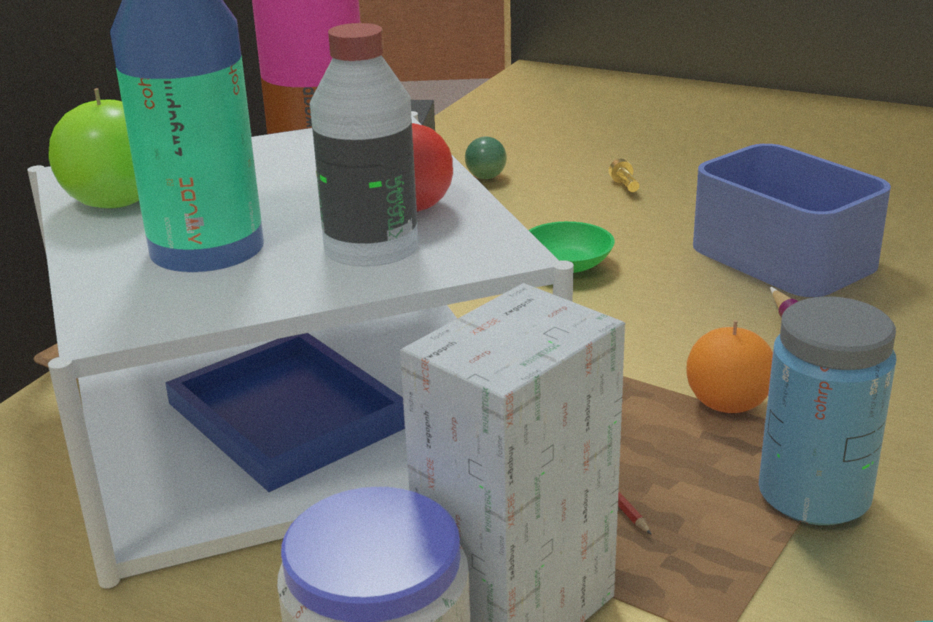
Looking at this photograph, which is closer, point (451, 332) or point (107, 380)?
point (451, 332)

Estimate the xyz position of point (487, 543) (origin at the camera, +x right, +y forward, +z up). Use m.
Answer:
(0.010, 0.563, -0.111)

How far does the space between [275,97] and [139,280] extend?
344 millimetres

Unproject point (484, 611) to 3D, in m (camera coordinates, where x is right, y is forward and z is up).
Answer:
(0.009, 0.586, -0.149)

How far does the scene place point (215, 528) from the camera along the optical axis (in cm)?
69.8

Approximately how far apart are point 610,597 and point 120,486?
0.311 m

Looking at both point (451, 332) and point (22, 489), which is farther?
point (22, 489)

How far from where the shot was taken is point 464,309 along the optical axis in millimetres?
953

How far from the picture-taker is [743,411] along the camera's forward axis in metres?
0.812

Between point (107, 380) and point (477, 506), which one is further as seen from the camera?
point (107, 380)

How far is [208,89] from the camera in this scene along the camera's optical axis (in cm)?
64.7

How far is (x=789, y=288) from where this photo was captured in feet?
3.151

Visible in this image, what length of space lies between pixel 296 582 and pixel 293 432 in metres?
0.263

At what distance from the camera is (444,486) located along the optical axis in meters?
0.569

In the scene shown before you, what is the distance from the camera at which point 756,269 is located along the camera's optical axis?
38.73 inches

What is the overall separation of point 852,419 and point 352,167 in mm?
313

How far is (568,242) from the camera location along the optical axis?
1.041 metres

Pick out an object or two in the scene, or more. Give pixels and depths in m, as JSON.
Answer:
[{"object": "bin", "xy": [787, 230], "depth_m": 0.943}, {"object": "jar", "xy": [374, 561], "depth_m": 0.529}]
